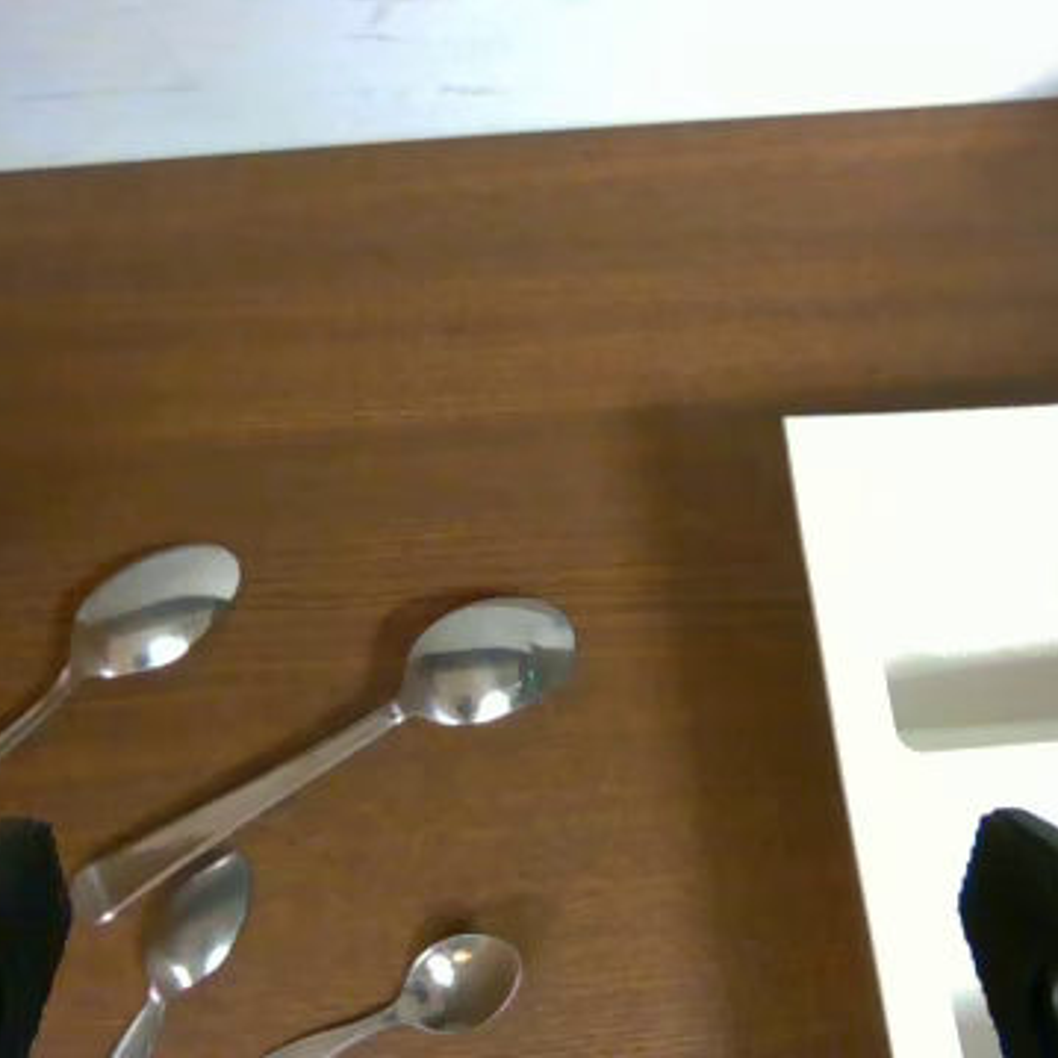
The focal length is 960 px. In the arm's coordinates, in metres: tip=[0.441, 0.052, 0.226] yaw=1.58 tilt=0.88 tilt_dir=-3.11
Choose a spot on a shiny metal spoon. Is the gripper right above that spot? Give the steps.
Shiny metal spoon: at (148, 611)
Where the gripper would land: (535, 930)
Gap right in the picture ≈ -0.138 m
Gap up in the picture ≈ 0.104 m
Picture right, in the arm's axes = (cos(yaw), sin(yaw)) = (cos(1.58), sin(1.58)) = (-0.009, 1.000)
Picture up, in the arm's axes = (-sin(yaw), cos(yaw)) = (-1.000, -0.009)
Move = gap right · picture right + gap up · picture up = -0.138 · (-0.009, 1.000) + 0.104 · (-1.000, -0.009) = (-0.103, -0.139) m
Goal = tip + move = (0.441, 0.052) + (-0.103, -0.139) = (0.338, -0.087) m
Length of the move = √((-0.103)² + (-0.139)²) = 0.173 m
Lined up (within 0.02 m)? 0.173 ≥ 0.02, so no
